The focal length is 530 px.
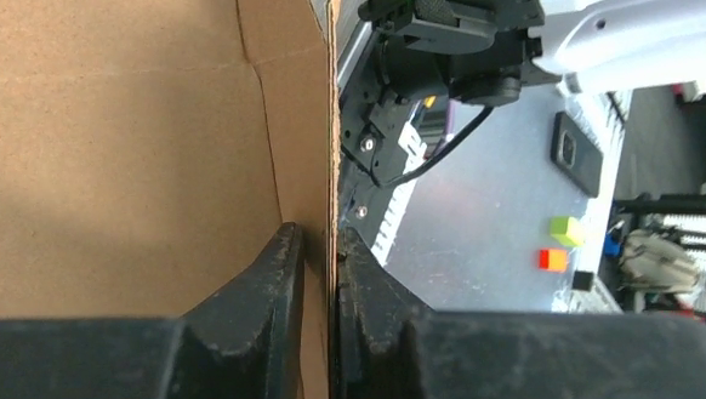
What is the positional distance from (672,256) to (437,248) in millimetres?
3509

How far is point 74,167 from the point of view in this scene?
12.2 cm

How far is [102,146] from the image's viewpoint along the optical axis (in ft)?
0.411

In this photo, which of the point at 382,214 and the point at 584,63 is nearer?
the point at 584,63

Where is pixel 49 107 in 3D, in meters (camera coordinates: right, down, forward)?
(-0.073, -0.022, 0.121)

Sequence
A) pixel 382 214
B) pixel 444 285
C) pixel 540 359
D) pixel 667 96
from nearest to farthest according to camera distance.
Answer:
1. pixel 540 359
2. pixel 382 214
3. pixel 444 285
4. pixel 667 96

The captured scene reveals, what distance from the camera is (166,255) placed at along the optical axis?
0.436 ft

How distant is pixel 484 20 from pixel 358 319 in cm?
19.4

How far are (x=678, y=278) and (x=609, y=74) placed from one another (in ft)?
10.911

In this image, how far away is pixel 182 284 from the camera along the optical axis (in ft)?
0.442

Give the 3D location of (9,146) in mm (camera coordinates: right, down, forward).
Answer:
(-80, -12, 116)

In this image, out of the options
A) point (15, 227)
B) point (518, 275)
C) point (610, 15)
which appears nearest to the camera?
point (15, 227)

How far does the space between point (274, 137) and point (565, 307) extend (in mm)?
700

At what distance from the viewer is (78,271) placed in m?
0.123

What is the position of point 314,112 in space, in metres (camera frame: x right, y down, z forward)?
(-0.010, -0.022, 0.128)

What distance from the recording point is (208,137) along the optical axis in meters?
0.138

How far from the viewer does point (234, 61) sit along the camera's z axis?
14.3 cm

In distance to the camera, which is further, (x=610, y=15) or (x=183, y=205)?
(x=610, y=15)

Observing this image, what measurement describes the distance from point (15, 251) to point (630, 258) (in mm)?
3911

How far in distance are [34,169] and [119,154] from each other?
19 mm

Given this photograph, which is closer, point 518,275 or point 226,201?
point 226,201

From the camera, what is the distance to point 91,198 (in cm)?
12.4

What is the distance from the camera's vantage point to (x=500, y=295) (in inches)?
23.91
